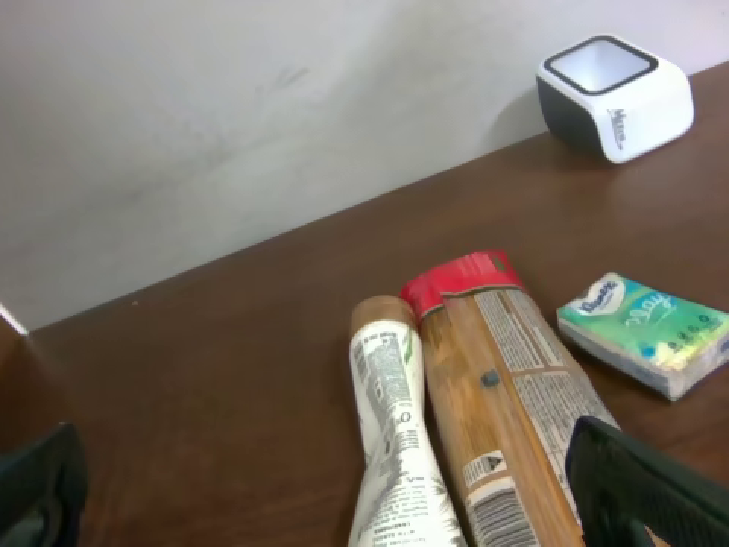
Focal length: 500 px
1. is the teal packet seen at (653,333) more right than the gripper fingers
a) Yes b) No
a
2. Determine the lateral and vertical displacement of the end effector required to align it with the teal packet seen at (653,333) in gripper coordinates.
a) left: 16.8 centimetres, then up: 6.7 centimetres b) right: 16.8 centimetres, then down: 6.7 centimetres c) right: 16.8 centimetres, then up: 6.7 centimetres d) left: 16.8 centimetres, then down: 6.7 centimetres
b
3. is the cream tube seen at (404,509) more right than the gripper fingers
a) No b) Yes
b
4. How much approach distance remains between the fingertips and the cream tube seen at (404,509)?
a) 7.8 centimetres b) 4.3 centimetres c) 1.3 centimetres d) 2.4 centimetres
a
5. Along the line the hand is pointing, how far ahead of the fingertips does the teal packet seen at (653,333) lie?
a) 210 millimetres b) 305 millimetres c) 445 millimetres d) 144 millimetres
d
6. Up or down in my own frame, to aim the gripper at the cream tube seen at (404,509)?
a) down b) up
a
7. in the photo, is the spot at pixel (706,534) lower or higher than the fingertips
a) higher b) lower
b
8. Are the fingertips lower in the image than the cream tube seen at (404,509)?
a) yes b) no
b
